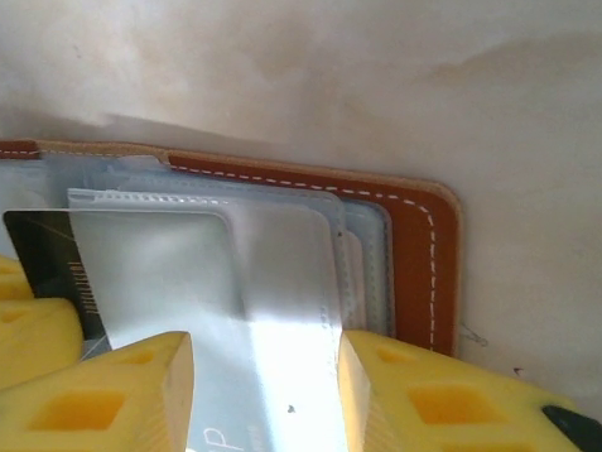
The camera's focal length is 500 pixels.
hand move to the wallet - right: 2.4 cm, then up: 3.2 cm, then back: 0.1 cm
